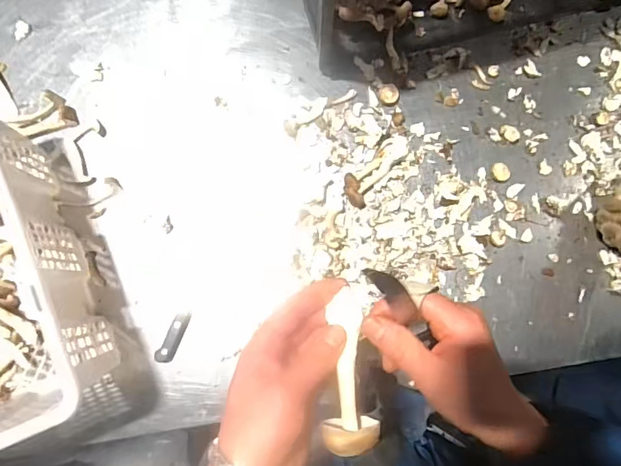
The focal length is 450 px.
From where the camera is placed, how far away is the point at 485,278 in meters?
0.610

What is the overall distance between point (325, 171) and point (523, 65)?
1.125ft

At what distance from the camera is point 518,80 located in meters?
0.651

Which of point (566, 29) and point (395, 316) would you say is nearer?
point (395, 316)

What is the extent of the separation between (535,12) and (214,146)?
0.516 meters

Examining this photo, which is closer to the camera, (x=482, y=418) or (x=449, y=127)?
(x=482, y=418)

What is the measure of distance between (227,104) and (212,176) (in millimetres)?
105

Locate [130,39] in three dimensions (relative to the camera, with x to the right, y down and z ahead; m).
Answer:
(-0.249, -0.269, 0.656)

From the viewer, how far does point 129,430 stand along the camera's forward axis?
602 millimetres

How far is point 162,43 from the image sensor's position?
65.7cm

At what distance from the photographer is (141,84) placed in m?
0.646

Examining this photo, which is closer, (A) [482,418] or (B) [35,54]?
(A) [482,418]

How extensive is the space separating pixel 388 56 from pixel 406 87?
51 mm

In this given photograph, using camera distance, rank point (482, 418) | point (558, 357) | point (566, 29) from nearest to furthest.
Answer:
point (482, 418), point (558, 357), point (566, 29)

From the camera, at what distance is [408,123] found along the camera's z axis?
63.9cm

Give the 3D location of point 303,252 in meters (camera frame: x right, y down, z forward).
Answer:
(-0.008, 0.026, 0.607)

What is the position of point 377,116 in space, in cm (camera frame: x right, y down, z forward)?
(9.5, -16.5, 63.7)

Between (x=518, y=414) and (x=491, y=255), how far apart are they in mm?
363

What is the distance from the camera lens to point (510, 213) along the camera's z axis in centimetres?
62.1

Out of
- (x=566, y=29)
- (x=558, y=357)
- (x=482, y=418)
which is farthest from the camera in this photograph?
(x=566, y=29)

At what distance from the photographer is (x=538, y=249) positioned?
24.25 inches

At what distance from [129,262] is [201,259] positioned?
0.306 ft

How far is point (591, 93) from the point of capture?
25.66 inches
